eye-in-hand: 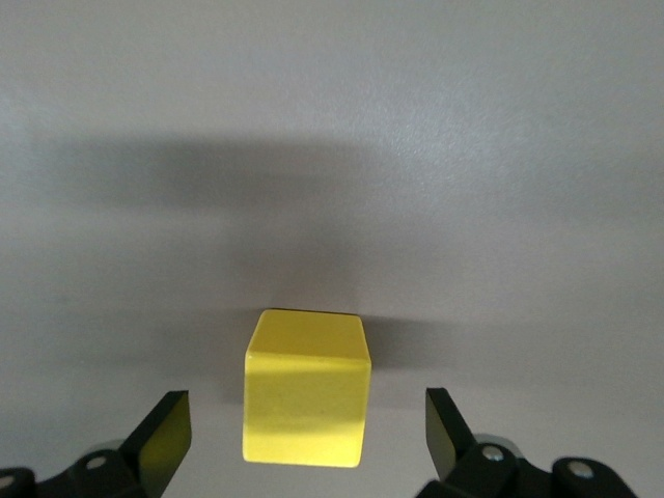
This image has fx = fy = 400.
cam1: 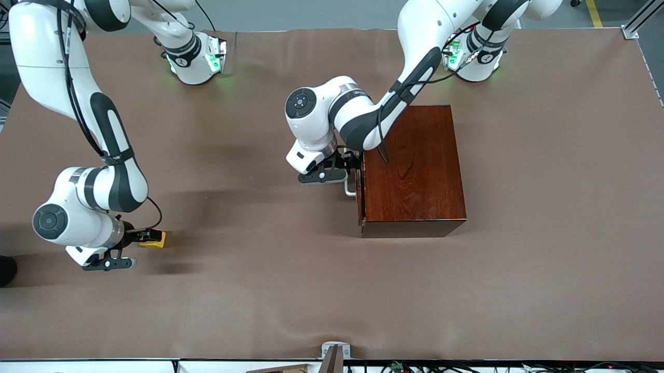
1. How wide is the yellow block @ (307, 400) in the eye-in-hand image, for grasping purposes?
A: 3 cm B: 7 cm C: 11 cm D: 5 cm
D
